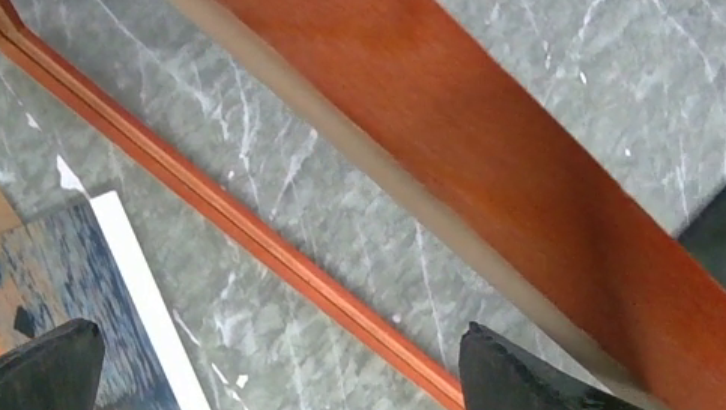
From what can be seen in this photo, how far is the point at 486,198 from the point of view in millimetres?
101

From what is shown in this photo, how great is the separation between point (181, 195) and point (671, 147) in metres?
0.378

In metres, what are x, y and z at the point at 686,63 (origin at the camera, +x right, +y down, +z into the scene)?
(0.250, -0.109, 0.538)

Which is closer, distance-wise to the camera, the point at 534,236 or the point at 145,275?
the point at 534,236

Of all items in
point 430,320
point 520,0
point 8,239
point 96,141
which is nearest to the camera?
point 8,239

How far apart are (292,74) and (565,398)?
62 mm

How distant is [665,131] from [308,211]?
295 mm

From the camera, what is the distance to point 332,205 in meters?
0.427

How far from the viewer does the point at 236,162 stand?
0.406m

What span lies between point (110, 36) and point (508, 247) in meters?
0.345

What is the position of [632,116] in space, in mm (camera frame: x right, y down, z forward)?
(202, -66, 518)

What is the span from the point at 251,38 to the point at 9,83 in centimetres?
33.0

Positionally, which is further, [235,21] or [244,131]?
[244,131]

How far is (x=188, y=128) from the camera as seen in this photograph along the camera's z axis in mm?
396

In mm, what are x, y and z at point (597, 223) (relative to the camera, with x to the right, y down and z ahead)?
(37, 3, 106)

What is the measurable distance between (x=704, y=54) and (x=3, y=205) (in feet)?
1.714

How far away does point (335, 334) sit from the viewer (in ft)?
1.392

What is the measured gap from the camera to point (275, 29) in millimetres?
91

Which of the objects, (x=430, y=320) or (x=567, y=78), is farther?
(x=567, y=78)

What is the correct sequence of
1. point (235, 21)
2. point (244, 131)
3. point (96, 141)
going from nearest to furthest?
point (235, 21) < point (96, 141) < point (244, 131)

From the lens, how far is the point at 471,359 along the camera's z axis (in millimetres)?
139

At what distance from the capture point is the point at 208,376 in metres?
0.393

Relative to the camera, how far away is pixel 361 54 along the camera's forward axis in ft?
0.312
